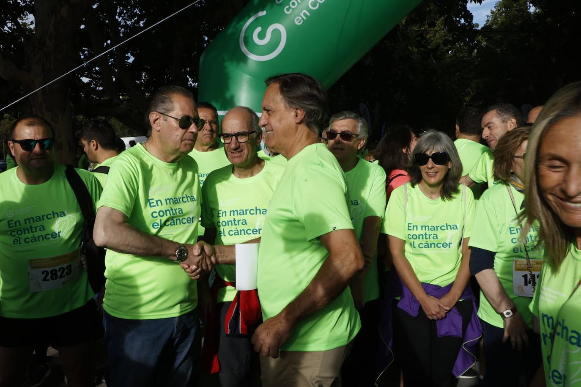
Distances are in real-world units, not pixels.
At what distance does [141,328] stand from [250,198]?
3.12ft

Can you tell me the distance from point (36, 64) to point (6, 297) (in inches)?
169

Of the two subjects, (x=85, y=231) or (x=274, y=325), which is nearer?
(x=274, y=325)

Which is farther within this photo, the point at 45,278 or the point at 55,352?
the point at 55,352

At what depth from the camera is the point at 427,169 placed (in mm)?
3367

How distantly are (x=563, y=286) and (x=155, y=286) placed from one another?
1.94 meters

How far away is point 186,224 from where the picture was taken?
272 centimetres

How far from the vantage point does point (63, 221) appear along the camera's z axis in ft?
10.1

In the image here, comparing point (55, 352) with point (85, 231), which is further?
point (55, 352)

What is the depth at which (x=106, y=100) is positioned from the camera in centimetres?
1092

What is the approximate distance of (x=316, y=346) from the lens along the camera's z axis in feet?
6.51

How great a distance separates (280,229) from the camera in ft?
6.52

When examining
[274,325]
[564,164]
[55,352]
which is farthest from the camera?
[55,352]

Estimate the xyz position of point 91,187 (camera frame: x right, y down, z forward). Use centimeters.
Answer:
(-136, -4, 331)

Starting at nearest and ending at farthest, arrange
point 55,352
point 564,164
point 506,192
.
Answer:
1. point 564,164
2. point 506,192
3. point 55,352

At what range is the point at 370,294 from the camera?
11.5 ft

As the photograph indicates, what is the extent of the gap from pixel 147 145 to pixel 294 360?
1.48 metres

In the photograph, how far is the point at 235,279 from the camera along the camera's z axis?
2.78m

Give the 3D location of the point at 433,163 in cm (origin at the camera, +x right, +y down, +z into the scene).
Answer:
(98, -21, 334)

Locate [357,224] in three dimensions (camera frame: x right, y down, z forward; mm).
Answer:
(456, 214, 3330)

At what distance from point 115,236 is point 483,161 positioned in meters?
3.35

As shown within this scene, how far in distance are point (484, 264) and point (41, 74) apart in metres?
5.93

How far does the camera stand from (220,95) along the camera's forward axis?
5.64 metres
